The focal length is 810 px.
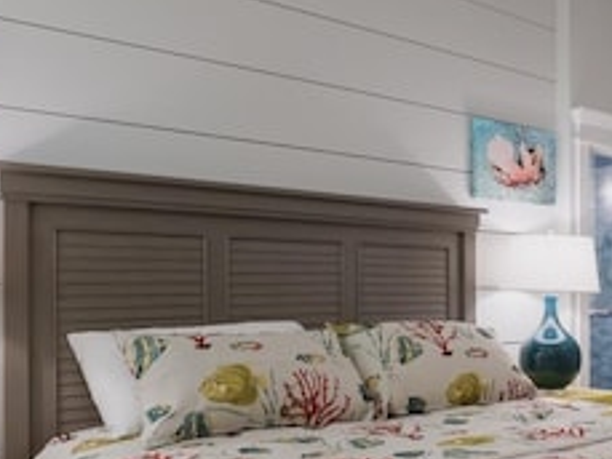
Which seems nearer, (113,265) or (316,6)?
(113,265)

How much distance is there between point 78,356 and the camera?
2.74m

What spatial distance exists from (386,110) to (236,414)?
1706 millimetres

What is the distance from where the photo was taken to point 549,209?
4102 mm

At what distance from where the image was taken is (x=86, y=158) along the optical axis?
9.66 feet

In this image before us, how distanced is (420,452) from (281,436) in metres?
0.44

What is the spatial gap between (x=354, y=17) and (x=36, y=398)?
1951 millimetres

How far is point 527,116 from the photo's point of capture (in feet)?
13.3

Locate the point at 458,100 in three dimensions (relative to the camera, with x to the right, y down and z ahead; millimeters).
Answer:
(728, -604, 3824)

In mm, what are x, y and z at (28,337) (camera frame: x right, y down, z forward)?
(-831, 348, 2729)

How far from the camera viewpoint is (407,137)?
3.65m

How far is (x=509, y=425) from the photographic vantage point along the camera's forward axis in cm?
244

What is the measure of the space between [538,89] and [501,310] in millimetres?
1170

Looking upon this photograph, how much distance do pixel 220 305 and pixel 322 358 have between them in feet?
1.83

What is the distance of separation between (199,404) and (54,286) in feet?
2.37

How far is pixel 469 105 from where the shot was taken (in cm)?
386

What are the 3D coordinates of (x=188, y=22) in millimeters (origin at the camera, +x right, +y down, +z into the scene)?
(-393, -737, 3183)

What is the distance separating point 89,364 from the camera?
2.68 meters

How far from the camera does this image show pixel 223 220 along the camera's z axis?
3.11 meters
